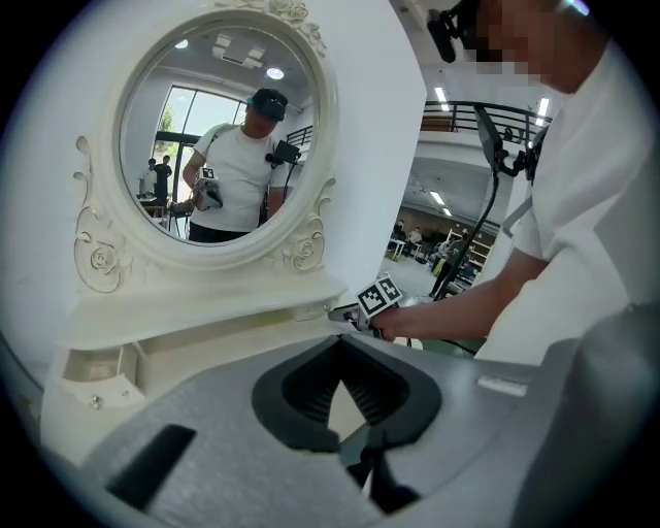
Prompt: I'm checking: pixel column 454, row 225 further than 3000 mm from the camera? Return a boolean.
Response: True

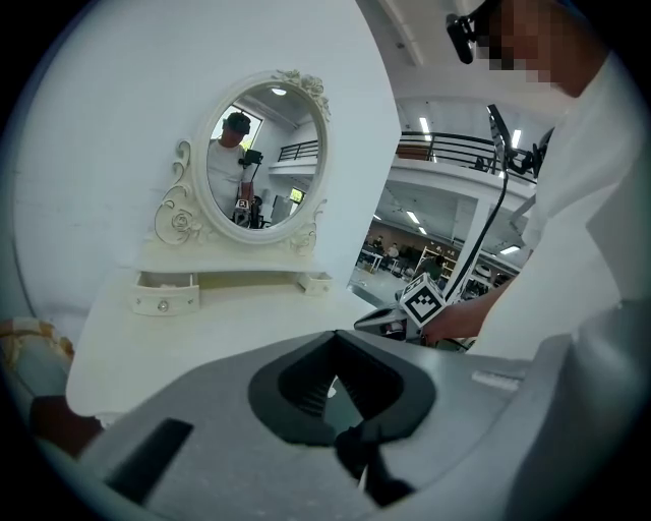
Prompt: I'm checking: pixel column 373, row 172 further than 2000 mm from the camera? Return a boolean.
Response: False

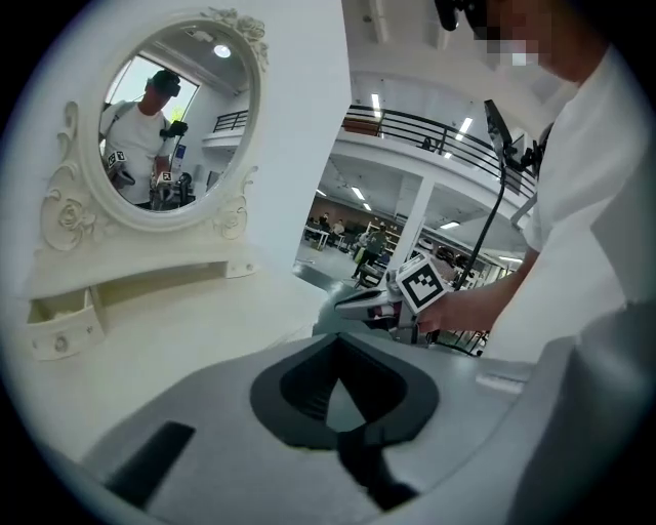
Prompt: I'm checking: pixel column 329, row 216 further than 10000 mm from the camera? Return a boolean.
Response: False

